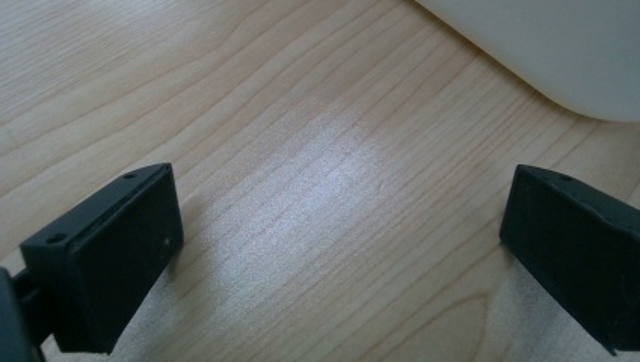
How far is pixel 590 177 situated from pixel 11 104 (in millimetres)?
207

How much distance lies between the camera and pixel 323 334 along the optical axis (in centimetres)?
9.4

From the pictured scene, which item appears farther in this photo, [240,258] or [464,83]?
[464,83]

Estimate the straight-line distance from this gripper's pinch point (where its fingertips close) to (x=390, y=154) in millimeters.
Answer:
19

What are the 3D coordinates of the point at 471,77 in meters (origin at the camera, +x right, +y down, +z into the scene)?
(0.060, -0.041, 0.129)

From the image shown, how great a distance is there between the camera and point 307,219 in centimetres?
10.5

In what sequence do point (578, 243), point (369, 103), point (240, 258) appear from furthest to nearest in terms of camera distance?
point (369, 103)
point (240, 258)
point (578, 243)

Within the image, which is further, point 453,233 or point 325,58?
point 325,58

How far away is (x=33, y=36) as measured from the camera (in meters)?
0.127

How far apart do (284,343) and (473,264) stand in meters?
0.062

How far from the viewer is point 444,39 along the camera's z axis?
135mm

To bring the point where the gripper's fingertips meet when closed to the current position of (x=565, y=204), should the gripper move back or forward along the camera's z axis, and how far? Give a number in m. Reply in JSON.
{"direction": "back", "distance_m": 0.041}

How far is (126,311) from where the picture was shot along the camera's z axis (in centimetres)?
6.7

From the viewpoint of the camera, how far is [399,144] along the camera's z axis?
0.117 meters

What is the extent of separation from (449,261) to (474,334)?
2.1cm

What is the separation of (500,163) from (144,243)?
11.3 cm

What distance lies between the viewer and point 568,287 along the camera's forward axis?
2.80 inches

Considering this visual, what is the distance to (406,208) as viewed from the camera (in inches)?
4.26

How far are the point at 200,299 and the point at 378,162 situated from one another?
71mm

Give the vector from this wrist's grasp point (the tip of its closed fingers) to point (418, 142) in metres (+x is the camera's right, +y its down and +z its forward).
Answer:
(0.025, -0.016, 0.006)

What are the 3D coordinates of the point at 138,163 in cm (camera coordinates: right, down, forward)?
(-6.1, -0.6, 10.9)

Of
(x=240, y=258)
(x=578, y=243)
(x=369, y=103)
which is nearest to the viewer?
(x=578, y=243)

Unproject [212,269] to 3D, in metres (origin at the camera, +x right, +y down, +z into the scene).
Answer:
(-0.033, 0.027, 0.099)

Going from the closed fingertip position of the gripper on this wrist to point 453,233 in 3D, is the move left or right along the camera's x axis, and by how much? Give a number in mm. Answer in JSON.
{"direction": "right", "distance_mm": 33}

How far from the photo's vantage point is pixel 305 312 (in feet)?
0.313

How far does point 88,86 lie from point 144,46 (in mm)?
26

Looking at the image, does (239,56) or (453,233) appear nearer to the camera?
(453,233)
